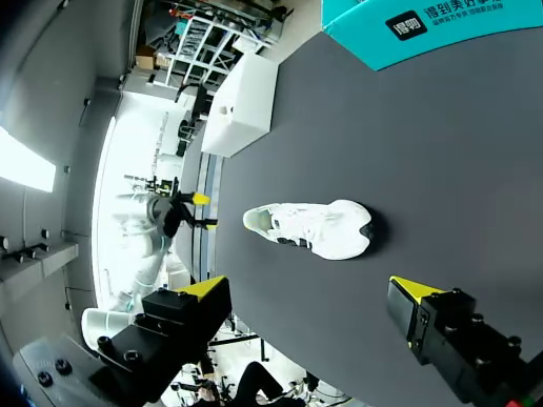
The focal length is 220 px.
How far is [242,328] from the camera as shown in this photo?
6.465ft

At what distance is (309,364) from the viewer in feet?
1.415

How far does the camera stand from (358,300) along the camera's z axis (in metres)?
0.352

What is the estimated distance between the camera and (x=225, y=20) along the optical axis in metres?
2.501

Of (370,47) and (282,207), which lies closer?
(370,47)

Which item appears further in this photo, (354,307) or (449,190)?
(354,307)

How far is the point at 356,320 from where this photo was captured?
347 millimetres

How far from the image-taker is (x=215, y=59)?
3449 millimetres

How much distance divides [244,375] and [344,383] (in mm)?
1384

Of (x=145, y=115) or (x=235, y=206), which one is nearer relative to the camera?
(x=235, y=206)

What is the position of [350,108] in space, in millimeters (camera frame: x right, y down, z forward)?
(162, -202, 415)

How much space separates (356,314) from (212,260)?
92.6 centimetres

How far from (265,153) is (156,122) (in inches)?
188.85

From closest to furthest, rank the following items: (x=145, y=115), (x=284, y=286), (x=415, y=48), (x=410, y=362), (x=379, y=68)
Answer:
(x=410, y=362)
(x=415, y=48)
(x=379, y=68)
(x=284, y=286)
(x=145, y=115)

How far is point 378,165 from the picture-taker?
348mm

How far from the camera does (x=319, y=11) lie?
1938 millimetres

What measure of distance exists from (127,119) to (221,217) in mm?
4736

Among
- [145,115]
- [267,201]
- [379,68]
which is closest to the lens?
[379,68]

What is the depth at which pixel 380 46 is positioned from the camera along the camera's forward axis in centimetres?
28.5

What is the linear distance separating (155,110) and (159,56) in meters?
1.319

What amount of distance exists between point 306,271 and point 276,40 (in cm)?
350.6

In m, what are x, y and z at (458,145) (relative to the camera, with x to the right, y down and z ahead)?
(0.262, -0.084, 0.223)

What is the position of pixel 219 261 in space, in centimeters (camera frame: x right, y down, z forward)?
(-25.5, 27.3, 101.5)
